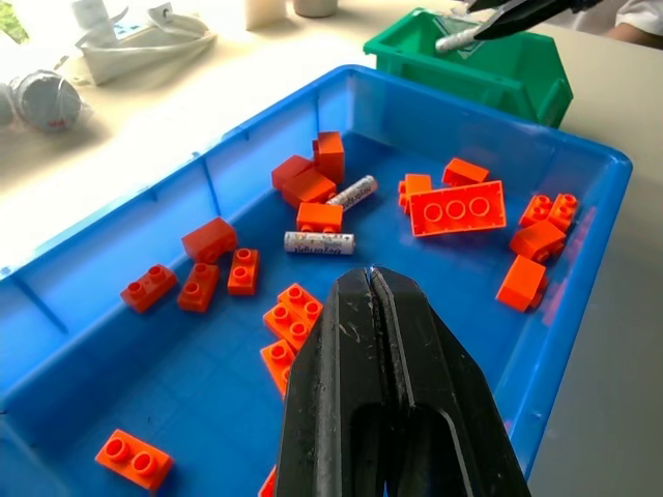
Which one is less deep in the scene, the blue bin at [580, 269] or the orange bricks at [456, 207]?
The blue bin sits closer.
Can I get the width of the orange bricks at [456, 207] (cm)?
About 3.1 centimeters.
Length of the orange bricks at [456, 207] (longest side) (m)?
0.060 meters or so.
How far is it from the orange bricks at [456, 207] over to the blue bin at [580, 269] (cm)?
It's about 9.2 centimeters.
